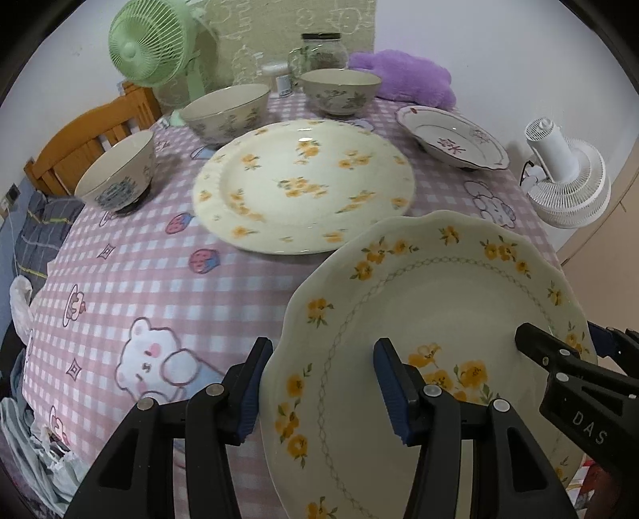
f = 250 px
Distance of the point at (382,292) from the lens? ~13.3 centimeters.
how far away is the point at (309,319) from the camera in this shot ~11.1 centimeters.
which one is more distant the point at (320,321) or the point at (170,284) The point at (170,284).
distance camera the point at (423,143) ~24.3 centimeters.
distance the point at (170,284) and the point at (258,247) ~9.7 centimeters.
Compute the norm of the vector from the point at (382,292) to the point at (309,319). ~4.6 centimeters.
